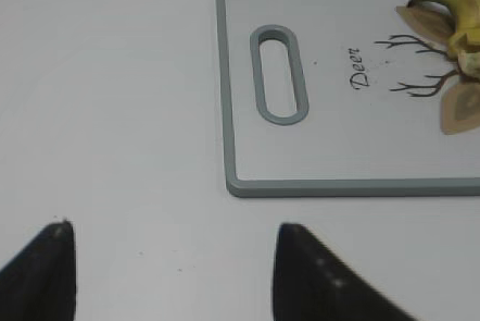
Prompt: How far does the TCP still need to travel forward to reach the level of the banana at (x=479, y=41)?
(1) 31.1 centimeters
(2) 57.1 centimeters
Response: 1

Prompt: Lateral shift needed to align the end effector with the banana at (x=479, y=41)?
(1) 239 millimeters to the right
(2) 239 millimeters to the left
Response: 1

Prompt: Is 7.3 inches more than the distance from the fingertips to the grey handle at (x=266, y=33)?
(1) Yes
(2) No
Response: 2

